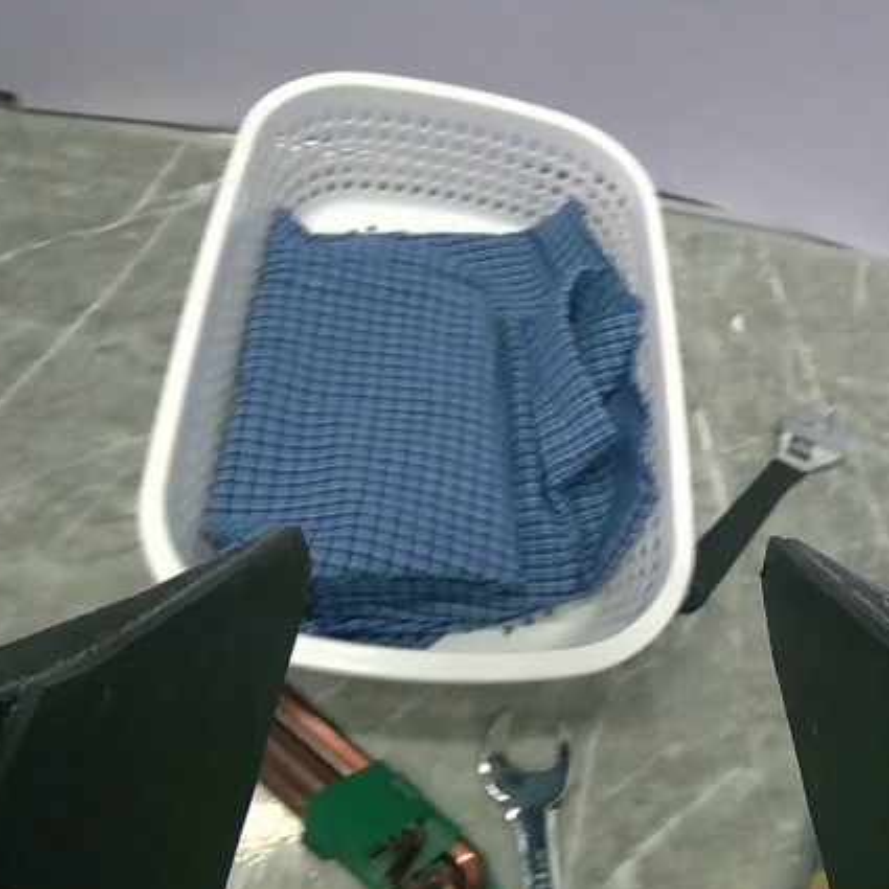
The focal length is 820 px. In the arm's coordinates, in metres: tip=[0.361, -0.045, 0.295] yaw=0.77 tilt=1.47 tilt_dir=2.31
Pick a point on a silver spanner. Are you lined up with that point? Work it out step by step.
Silver spanner: at (528, 806)
Where the gripper would land if lowered vertically: (397, 804)
Error right in the image: about 0.063 m
Error up in the image: about 0.007 m
Image right, in the arm's axes = (cos(yaw), sin(yaw)) = (cos(0.77), sin(0.77)) = (0.718, 0.696)
Image up, in the arm's axes = (-sin(yaw), cos(yaw)) = (-0.696, 0.718)
Move = error right * image right + error up * image up = 0.063 * (0.718, 0.696) + 0.007 * (-0.696, 0.718) = (0.040, 0.049) m
New position = tip + move = (0.361, -0.045) + (0.040, 0.049) = (0.401, 0.004) m
Distance to move = sqrt(0.040^2 + 0.049^2) = 0.063 m
Lined up (within 0.02 m)? 0.063 >= 0.02, so no
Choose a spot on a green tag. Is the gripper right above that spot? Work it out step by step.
Green tag: at (392, 837)
Where the gripper would land if lowered vertically: (397, 804)
Error right in the image: about -0.001 m
Error up in the image: about -0.013 m
Image right, in the arm's axes = (cos(yaw), sin(yaw)) = (cos(0.77), sin(0.77)) = (0.718, 0.696)
Image up, in the arm's axes = (-sin(yaw), cos(yaw)) = (-0.696, 0.718)
Move = error right * image right + error up * image up = -0.001 * (0.718, 0.696) + (-0.013) * (-0.696, 0.718) = (0.008, -0.010) m
New position = tip + move = (0.361, -0.045) + (0.008, -0.010) = (0.369, -0.055) m
Distance to move = sqrt(0.008^2 + (-0.010)^2) = 0.013 m
Lined up (within 0.02 m)? 0.013 < 0.02, so yes
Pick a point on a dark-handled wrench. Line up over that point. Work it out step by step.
Dark-handled wrench: at (768, 503)
Where the gripper would land if lowered vertically: (397, 804)
Error right in the image: about 0.207 m
Error up in the image: about 0.191 m
Image right, in the arm's axes = (cos(yaw), sin(yaw)) = (cos(0.77), sin(0.77)) = (0.718, 0.696)
Image up, in the arm's axes = (-sin(yaw), cos(yaw)) = (-0.696, 0.718)
Move = error right * image right + error up * image up = 0.207 * (0.718, 0.696) + 0.191 * (-0.696, 0.718) = (0.016, 0.281) m
New position = tip + move = (0.361, -0.045) + (0.016, 0.281) = (0.377, 0.236) m
Distance to move = sqrt(0.016^2 + 0.281^2) = 0.281 m
Lined up before moving (within 0.02 m)? 0.281 >= 0.02, so no
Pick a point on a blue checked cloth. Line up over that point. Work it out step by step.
Blue checked cloth: at (423, 408)
Where the gripper would land if lowered vertically: (397, 804)
Error right in the image: about -0.013 m (as if seen from straight overhead; perspective puts the point's pixel right of the landing spot)
Error up in the image: about 0.184 m
Image right, in the arm's axes = (cos(yaw), sin(yaw)) = (cos(0.77), sin(0.77)) = (0.718, 0.696)
Image up, in the arm's axes = (-sin(yaw), cos(yaw)) = (-0.696, 0.718)
Move = error right * image right + error up * image up = -0.013 * (0.718, 0.696) + 0.184 * (-0.696, 0.718) = (-0.137, 0.123) m
New position = tip + move = (0.361, -0.045) + (-0.137, 0.123) = (0.224, 0.078) m
Distance to move = sqrt((-0.137)^2 + 0.123^2) = 0.184 m
Lined up before moving (within 0.02 m)? 0.184 >= 0.02, so no
